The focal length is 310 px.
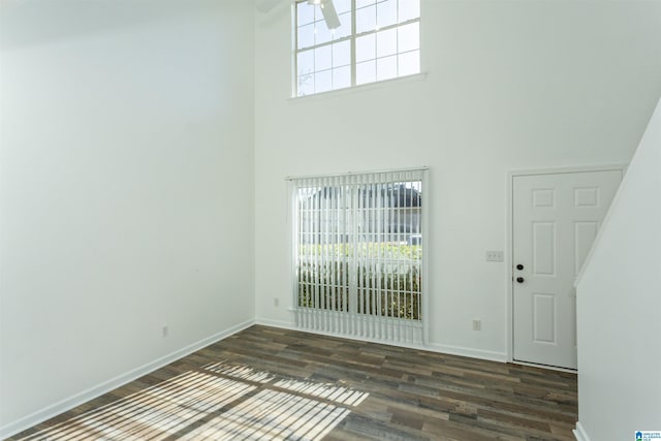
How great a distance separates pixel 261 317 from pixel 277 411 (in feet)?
7.31

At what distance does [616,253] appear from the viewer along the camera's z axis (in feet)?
5.53

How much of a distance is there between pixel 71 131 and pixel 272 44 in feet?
10.00

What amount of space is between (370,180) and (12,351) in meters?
3.49

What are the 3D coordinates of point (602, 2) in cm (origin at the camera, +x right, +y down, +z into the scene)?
(264, -212, 301)

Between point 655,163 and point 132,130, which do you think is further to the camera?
point 132,130

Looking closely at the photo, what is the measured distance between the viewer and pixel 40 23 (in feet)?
7.54

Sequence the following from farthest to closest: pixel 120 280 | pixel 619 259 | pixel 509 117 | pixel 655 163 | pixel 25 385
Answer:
pixel 509 117, pixel 120 280, pixel 25 385, pixel 619 259, pixel 655 163

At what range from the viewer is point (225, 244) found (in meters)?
4.07

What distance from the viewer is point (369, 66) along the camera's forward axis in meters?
4.05

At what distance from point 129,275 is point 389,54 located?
12.6 feet

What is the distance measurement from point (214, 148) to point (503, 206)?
345 centimetres

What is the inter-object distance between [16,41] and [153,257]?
1922 millimetres

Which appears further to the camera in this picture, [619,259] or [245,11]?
[245,11]

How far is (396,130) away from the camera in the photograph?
3.79m

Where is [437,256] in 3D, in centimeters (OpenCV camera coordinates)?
(124, 42, 361)

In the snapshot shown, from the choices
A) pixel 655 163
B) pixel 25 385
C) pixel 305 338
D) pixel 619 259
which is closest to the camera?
pixel 655 163

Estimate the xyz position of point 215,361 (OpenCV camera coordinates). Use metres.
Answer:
(-1.23, 1.51, 3.31)

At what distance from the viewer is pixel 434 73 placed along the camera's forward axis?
362 centimetres

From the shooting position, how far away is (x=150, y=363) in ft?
10.1

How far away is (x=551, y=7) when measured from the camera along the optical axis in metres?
3.16

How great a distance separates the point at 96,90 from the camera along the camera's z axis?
2.64 m
